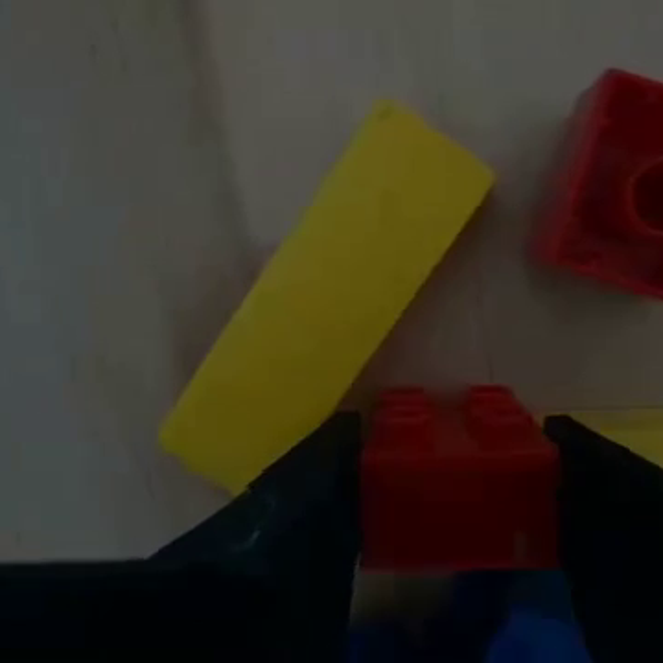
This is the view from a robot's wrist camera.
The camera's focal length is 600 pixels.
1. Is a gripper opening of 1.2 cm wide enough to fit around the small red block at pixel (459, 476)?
no
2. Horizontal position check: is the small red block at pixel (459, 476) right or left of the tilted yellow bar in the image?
right
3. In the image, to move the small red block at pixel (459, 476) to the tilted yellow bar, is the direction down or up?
up
